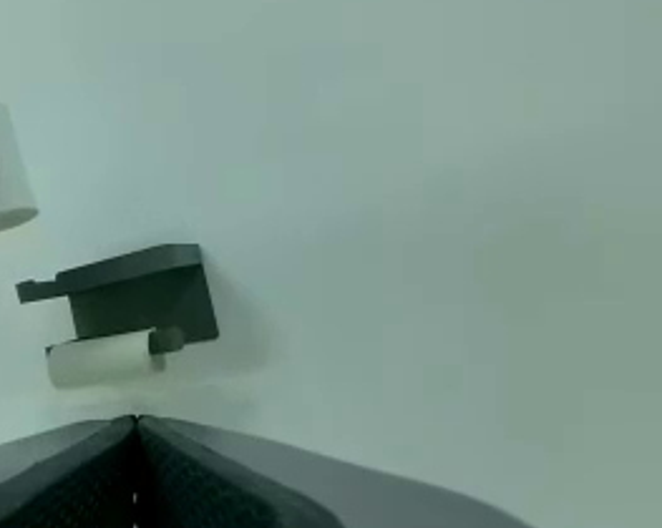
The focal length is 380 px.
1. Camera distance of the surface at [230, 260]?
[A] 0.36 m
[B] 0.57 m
[A] 0.36 m
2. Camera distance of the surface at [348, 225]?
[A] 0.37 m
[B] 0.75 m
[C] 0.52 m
[A] 0.37 m
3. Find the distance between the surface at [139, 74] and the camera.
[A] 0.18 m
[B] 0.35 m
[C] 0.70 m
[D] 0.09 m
[B] 0.35 m
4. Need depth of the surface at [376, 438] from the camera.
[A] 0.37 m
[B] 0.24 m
[A] 0.37 m
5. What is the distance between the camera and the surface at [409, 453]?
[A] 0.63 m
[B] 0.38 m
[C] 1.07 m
[B] 0.38 m
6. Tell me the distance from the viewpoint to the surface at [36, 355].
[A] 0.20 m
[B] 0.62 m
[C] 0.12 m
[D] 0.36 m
[D] 0.36 m
